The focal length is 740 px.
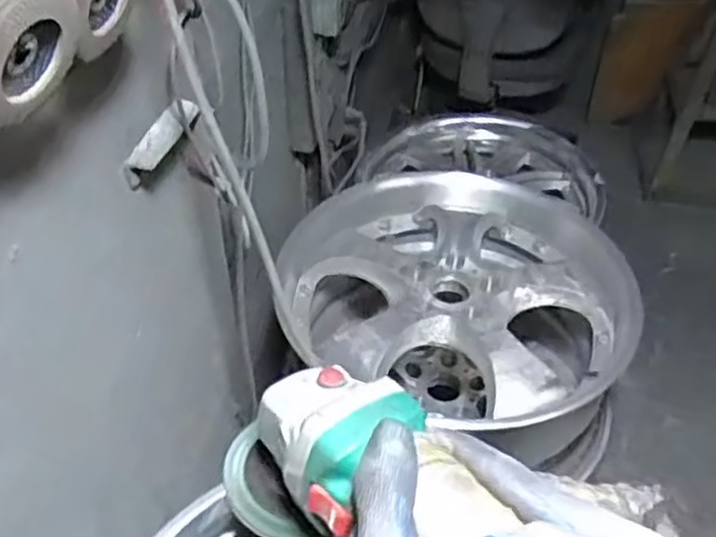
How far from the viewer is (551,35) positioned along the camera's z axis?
1.762 m

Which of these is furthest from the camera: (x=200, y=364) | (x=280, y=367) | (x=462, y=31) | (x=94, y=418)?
(x=462, y=31)

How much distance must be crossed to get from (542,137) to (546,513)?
127.7cm

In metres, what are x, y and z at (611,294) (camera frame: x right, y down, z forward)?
(0.342, 0.034, 1.023)

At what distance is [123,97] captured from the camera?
2.308ft

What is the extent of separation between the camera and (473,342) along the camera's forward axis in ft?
3.199

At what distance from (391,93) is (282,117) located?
844 mm

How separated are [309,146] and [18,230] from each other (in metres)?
0.823

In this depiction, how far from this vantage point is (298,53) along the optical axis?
1.204m

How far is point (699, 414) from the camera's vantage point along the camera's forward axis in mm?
1559

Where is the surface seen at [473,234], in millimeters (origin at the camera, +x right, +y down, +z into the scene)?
(169, -51, 1101)

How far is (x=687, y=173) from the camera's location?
6.404 ft

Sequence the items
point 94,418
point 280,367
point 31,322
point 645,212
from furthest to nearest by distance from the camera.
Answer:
point 645,212 > point 280,367 > point 94,418 > point 31,322

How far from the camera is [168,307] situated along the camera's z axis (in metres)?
0.864

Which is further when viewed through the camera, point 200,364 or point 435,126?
point 435,126

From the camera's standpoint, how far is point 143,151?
71.9 cm

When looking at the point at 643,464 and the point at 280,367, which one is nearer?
the point at 280,367

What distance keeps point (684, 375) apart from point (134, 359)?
4.021ft

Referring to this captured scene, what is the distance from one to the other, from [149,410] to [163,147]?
324 mm

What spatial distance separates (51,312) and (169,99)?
24.6 centimetres

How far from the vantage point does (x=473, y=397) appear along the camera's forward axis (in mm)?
1153

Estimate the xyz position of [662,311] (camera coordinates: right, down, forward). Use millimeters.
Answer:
(708, 98, 1772)

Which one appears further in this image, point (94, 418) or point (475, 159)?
point (475, 159)
